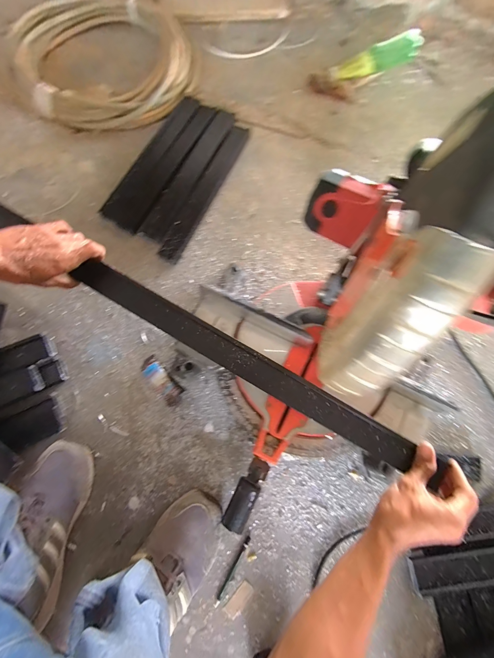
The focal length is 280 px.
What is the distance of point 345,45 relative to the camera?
2.464 ft

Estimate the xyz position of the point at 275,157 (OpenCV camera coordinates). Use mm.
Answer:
(67, -407, 674)

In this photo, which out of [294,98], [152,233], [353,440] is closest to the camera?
[353,440]

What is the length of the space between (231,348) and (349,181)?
288 millimetres

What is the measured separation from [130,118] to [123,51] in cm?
23.8

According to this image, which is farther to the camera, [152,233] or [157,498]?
[152,233]

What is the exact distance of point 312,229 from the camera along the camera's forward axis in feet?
1.45

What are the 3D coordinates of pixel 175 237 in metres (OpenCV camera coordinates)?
(-0.153, -0.198, 0.611)

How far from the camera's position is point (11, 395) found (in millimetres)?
503

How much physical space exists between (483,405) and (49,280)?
778 millimetres

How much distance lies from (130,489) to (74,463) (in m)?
0.10

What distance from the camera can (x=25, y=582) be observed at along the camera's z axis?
0.36 m

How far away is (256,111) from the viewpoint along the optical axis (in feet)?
2.28

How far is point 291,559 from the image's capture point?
472 mm

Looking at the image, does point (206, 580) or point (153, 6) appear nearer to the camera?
point (206, 580)

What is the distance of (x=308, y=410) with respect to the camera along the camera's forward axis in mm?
412

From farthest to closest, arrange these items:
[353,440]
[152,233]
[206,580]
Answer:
[152,233] > [206,580] > [353,440]

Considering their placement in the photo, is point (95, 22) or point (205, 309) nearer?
point (205, 309)

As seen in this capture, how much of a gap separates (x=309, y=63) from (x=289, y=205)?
1.363 ft

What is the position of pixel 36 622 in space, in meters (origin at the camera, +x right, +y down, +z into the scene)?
(-0.304, 0.425, 0.411)

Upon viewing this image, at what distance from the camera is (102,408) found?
0.53 m

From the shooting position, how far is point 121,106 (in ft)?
2.19

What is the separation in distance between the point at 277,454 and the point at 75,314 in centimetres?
47.6
